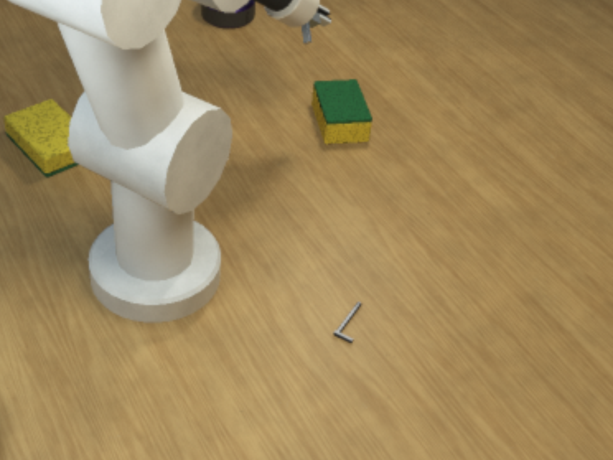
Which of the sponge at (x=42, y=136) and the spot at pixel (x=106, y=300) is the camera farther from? The sponge at (x=42, y=136)
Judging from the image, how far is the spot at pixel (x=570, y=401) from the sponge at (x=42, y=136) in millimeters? Roughly 688 mm
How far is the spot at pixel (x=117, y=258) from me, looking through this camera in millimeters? Roughly 1022 mm
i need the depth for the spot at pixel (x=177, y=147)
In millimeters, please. Roughly 867 mm
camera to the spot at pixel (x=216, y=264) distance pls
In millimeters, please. Roughly 1037 mm
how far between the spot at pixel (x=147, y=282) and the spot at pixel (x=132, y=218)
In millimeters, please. Roughly 86 mm
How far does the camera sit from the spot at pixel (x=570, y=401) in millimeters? Roughly 985 mm
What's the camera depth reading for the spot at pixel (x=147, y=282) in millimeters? Roughly 1008 mm
